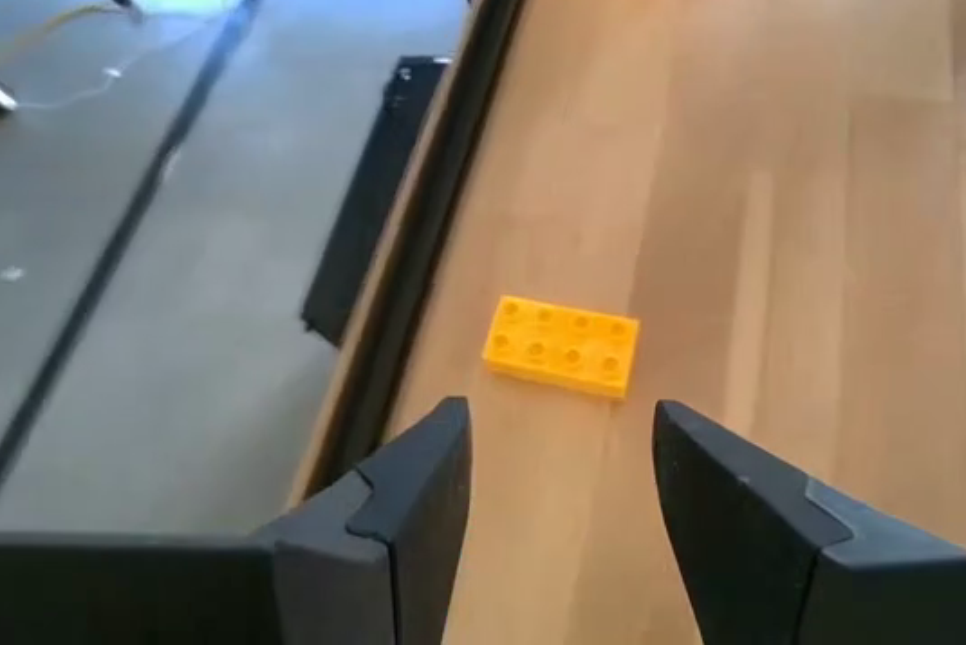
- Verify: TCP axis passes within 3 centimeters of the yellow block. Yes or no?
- No.
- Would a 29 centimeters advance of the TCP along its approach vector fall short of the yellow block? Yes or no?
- No.
